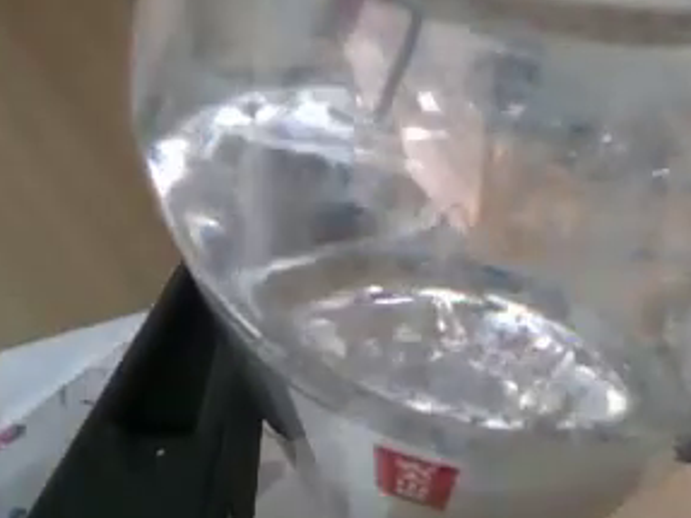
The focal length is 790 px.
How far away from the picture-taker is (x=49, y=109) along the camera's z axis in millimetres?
611

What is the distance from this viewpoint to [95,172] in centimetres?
59.0

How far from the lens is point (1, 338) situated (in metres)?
0.482

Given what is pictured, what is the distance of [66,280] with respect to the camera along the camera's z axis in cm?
52.4

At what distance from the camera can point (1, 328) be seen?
19.10 inches

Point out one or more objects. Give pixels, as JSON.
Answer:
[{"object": "water bottle", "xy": [514, 285]}]
